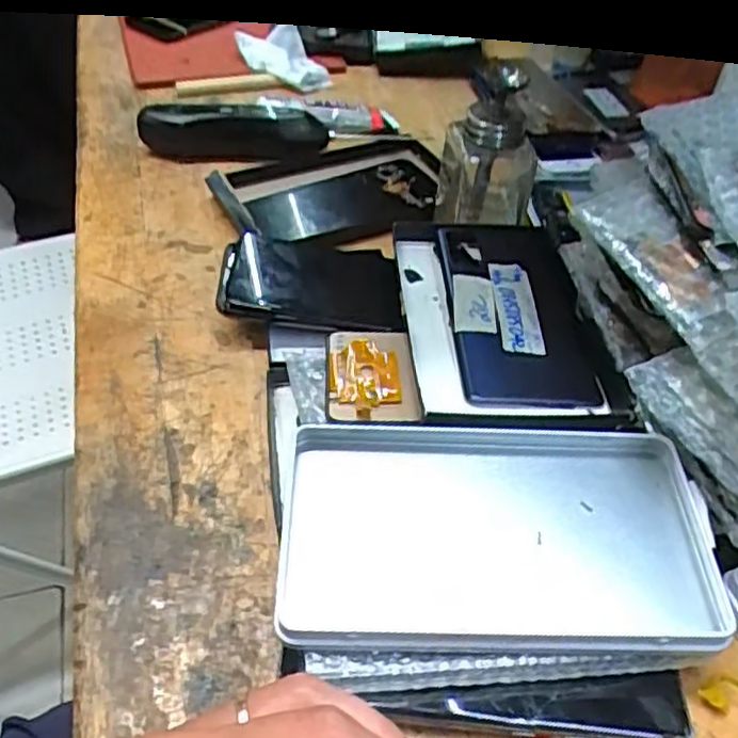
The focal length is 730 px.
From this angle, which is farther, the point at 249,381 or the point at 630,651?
the point at 249,381

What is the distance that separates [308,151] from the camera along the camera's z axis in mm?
545

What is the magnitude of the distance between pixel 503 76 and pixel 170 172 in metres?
0.26

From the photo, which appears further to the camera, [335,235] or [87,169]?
[87,169]

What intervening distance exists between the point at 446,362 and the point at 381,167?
8.82 inches

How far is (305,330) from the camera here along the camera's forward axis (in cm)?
43.5

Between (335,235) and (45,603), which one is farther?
(45,603)

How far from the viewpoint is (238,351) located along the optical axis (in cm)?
43.5

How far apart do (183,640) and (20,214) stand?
1294 mm

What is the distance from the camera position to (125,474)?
1.222ft

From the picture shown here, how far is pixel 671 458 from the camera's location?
1.119 ft

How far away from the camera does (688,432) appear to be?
12.03 inches

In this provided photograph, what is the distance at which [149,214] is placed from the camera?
1.701 ft

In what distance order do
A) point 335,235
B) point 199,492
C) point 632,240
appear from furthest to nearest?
point 335,235
point 199,492
point 632,240

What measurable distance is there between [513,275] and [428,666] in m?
0.23

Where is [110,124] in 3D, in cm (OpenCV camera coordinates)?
(-20.8, -19.7, 59.0)

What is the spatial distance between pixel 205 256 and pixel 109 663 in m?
0.27

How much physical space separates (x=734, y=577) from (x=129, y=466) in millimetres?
294

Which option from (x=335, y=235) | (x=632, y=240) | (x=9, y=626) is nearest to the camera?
(x=632, y=240)

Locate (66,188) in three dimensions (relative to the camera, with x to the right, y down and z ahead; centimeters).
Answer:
(-51.3, -30.7, 124.3)

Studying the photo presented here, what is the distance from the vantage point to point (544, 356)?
394 mm

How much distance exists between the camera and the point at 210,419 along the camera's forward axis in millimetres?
398

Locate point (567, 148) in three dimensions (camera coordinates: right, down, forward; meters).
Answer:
(0.148, -0.164, 0.547)
